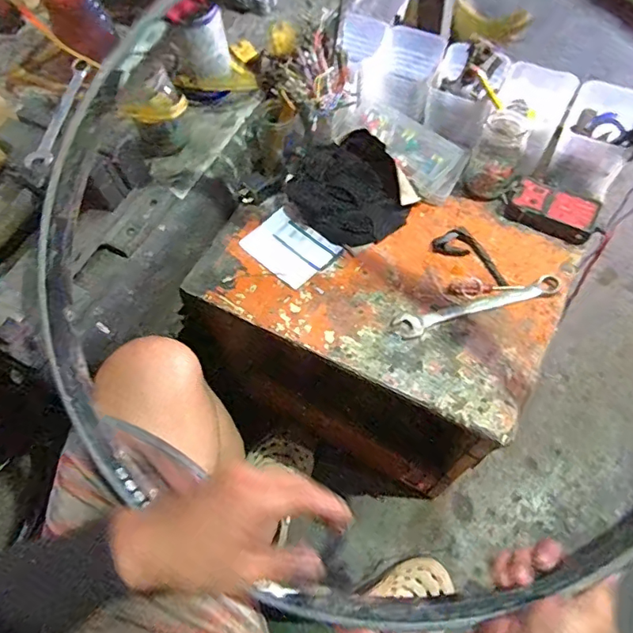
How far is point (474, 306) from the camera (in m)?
0.606
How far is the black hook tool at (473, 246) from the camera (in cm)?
64.2
